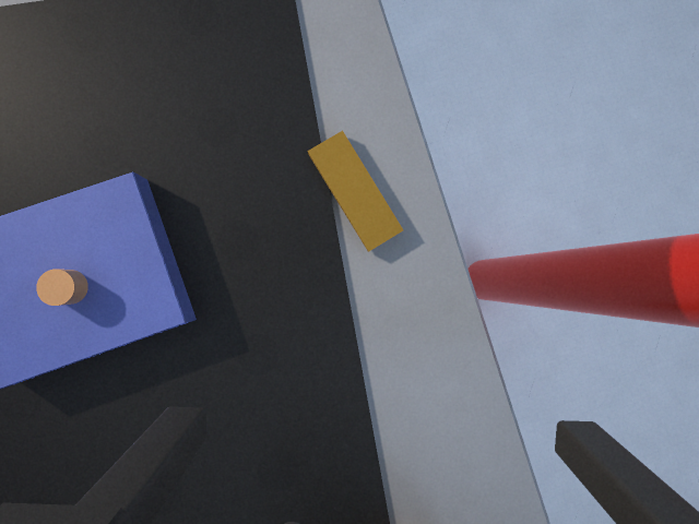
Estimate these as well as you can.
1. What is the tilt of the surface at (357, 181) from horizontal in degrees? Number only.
0
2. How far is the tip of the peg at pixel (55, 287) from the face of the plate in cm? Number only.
1.2
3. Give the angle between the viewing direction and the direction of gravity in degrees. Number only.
4
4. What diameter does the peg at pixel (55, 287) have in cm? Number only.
1.6
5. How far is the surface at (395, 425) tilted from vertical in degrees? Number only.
90
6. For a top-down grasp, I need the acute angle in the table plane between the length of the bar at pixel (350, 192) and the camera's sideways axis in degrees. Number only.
59
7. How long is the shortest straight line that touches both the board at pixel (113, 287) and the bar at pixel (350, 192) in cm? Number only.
8.2
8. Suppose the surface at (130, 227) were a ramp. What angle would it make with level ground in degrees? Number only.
0
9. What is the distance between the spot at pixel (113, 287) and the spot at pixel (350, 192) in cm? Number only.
12.2
